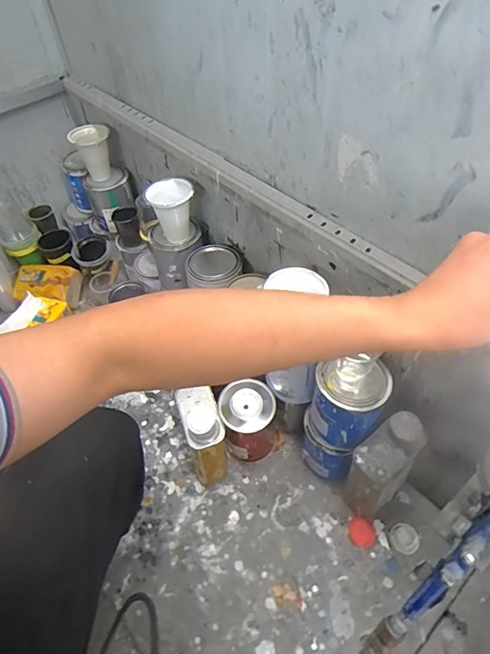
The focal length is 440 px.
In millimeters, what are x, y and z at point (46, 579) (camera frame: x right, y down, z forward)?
(-228, 288, 533)

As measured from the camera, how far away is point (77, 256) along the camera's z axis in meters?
1.131

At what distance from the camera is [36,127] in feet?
3.455

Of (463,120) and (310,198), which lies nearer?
(463,120)

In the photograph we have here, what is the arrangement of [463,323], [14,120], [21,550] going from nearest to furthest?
[463,323] < [21,550] < [14,120]

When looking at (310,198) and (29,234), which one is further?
(29,234)

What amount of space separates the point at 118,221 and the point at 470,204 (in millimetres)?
832

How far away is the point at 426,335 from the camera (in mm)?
322

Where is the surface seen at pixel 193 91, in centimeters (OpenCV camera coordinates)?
(-8.6, -39.2, 69.8)

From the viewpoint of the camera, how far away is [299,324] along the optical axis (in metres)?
0.322

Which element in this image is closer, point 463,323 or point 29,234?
point 463,323

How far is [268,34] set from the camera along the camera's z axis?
1.669ft

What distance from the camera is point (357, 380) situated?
0.657 m

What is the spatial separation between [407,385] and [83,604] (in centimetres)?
51.1

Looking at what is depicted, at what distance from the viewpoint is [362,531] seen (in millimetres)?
788

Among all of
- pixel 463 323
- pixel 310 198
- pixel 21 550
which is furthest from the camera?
pixel 310 198

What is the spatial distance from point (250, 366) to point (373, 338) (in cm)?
9.3

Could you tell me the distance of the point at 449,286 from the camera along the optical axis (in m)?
0.322

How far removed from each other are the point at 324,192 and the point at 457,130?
0.203m

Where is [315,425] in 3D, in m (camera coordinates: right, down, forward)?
(0.117, 0.159, 0.750)

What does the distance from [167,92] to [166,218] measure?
0.232m

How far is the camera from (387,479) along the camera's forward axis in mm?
672

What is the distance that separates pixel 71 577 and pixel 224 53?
697mm
